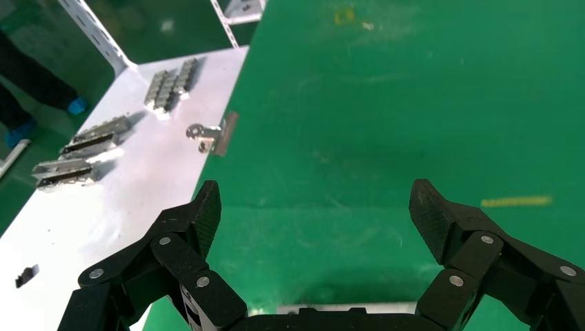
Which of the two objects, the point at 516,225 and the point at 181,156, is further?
the point at 181,156

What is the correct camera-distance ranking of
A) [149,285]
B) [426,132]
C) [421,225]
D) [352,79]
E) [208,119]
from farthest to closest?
[208,119] > [352,79] > [426,132] > [421,225] > [149,285]

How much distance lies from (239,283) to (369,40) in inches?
15.25

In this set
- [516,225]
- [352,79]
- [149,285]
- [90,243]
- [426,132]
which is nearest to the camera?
[149,285]

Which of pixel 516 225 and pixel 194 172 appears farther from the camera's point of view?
pixel 194 172

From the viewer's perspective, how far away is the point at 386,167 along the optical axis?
1.065ft

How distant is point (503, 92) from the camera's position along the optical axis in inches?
13.51

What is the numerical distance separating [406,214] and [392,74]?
0.205 meters

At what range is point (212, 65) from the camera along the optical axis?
2.538 feet

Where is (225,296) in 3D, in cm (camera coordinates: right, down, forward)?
(-1.8, 3.5, 8.2)

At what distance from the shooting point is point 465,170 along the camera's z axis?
301 millimetres

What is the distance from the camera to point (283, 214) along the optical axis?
323 mm

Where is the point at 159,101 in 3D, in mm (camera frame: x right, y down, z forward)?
(-319, -163, 714)

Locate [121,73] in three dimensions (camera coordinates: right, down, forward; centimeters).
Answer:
(-50.7, -28.4, 88.2)

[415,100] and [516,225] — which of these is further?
[415,100]

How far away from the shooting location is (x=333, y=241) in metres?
0.293

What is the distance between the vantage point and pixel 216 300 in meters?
0.081

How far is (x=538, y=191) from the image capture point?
27.2 centimetres

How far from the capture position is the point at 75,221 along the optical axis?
567 millimetres

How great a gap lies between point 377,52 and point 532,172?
25.4cm

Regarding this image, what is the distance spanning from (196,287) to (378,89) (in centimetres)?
36.6

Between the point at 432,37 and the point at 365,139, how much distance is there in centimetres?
20.6

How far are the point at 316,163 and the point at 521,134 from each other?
0.215m
